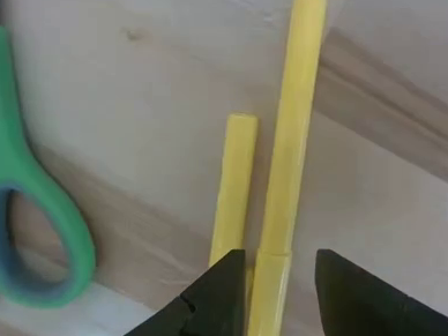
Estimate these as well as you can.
[INFO] end effector approach distance the longer yellow pen seen at (283,163): 15 millimeters
[INFO] EE vertical move in image to aim at the longer yellow pen seen at (283,163): up
